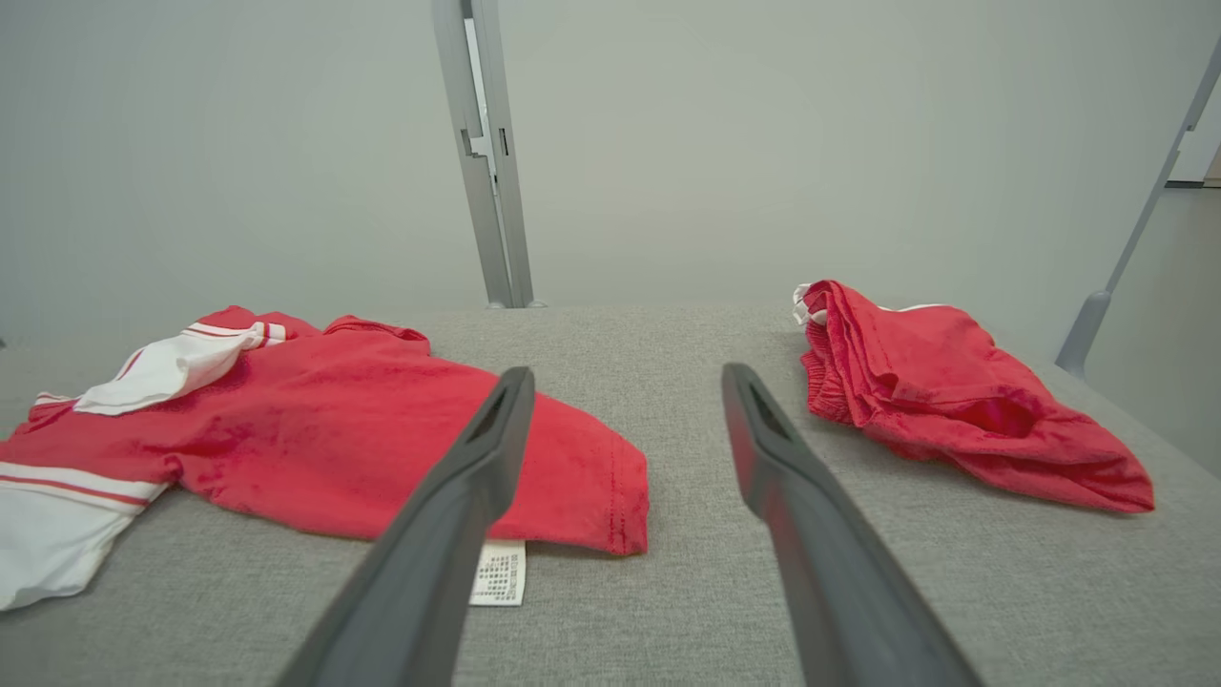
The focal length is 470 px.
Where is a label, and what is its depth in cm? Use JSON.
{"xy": [498, 588], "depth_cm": 20.2}
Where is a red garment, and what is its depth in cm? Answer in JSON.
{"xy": [968, 421], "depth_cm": 25.4}
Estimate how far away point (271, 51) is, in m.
0.599
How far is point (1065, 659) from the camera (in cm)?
17.3
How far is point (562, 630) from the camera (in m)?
0.189
